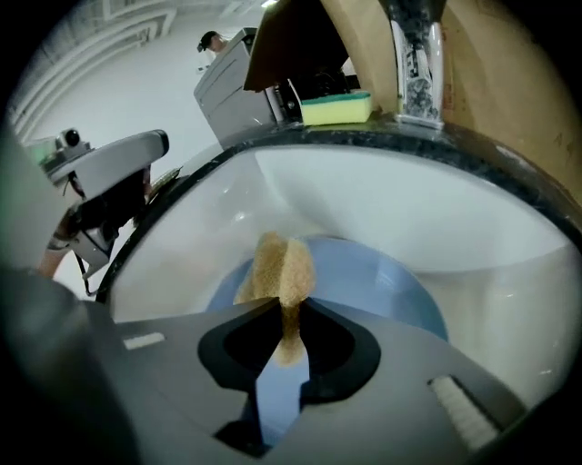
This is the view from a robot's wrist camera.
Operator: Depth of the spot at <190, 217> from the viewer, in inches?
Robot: It's 6.6 in away.
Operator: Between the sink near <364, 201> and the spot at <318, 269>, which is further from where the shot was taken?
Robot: I'd go with the spot at <318, 269>.
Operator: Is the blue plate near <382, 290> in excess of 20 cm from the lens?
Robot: Nope
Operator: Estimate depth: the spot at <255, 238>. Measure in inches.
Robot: 7.9 in or so.
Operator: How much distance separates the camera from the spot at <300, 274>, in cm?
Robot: Somewhere near 10.0 cm.
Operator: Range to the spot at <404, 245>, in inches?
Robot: The camera is 5.0 in from the spot at <404, 245>.
